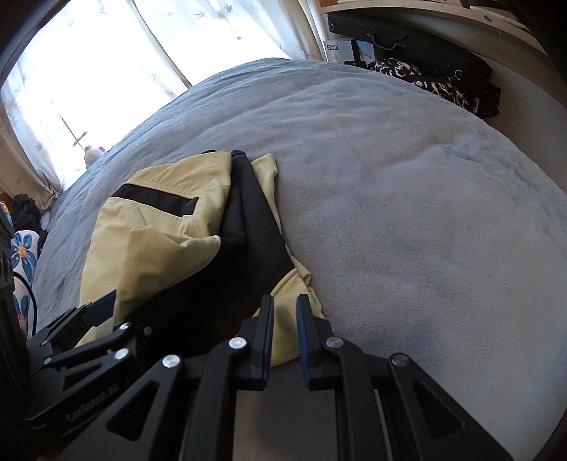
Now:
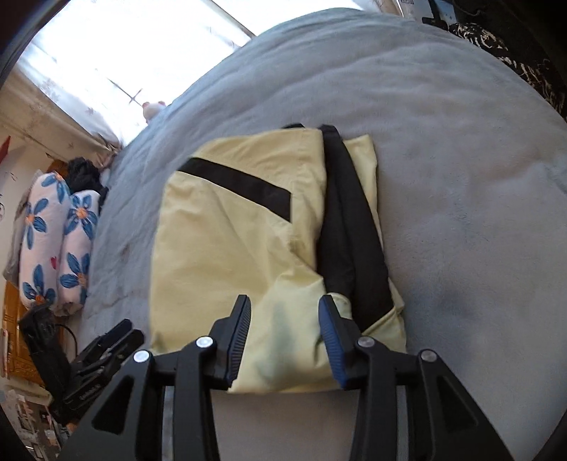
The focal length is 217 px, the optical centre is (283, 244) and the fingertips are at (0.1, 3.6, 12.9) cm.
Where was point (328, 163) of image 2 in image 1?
[234, 175]
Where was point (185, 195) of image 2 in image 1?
[114, 213]
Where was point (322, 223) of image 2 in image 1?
[222, 214]
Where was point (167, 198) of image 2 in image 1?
[99, 221]
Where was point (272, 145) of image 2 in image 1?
[189, 167]
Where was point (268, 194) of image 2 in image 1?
[184, 206]
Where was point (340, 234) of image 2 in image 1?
[238, 220]
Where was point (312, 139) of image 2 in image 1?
[221, 158]
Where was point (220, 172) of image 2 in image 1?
[145, 193]
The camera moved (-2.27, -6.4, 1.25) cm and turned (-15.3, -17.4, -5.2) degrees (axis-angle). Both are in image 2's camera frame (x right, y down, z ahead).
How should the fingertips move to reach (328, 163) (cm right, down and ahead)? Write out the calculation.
Same point in image 1: (234, 175)
Lens distortion: small
With the camera's turn undone = (234, 175) rotated by (15.3, 17.4, 5.2) degrees = (309, 104)
Shift in y = 104 − 163 = -59 px
Pixels from centre = 104 − 244 = -140 px
Depth = (focal length × move down − pixels from centre × move ahead) ÷ shift = (217 × (-6.4) − (-140) × 1.25) ÷ (-59) = (-1388.8 − (-175)) ÷ (-59) = -1213.8 ÷ (-59) = 20.6 cm
Right of the camera ≈ 4.6 cm
Down from the camera ≈ -8.2 cm
From the fingertips = (right, down, depth) − fingertips = (4.6, -8.2, 20.6) − (0.1, 3.6, 12.9) = (4.5, -11.8, 7.7) cm
If I closed now, would that point be between the fingertips? no
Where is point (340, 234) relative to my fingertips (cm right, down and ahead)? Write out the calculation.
Same point in image 1: (238, 220)
Lens distortion: small
With the camera's turn undone = (238, 220) rotated by (15.3, 17.4, 5.2) degrees = (309, 157)
Shift in y = 157 − 234 = -77 px
Pixels from centre = 157 − 244 = -87 px
Depth = (focal length × move down − pixels from centre × move ahead) ÷ shift = (217 × (-6.4) − (-87) × 1.25) ÷ (-77) = (-1388.8 − (-108.75)) ÷ (-77) = -1280.05 ÷ (-77) = 16.6 cm
Right of the camera = (x − centre x) × depth ÷ focal length = (340 − 283) × 16.6 ÷ 217 = 4.4 cm
Down from the camera = (y − centre y) × depth ÷ focal length = (234 − 244) × 16.6 ÷ 217 = -0.8 cm
From the fingertips = (right, down, depth) − fingertips = (4.4, -0.8, 16.6) − (0.1, 3.6, 12.9) = (4.3, -4.4, 3.7) cm
If I closed now, would that point be between the fingertips? no
